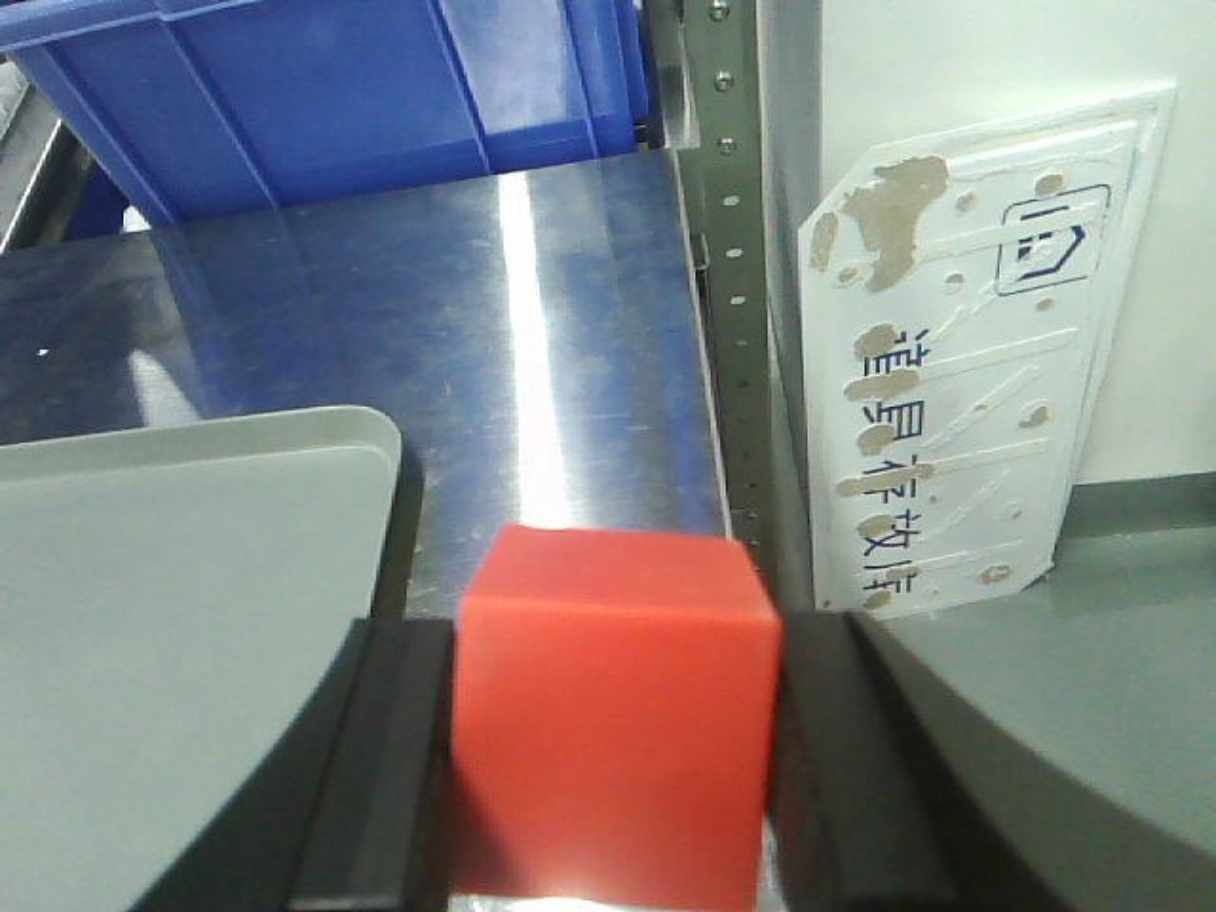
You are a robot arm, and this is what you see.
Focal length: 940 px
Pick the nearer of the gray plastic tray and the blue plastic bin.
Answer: gray plastic tray
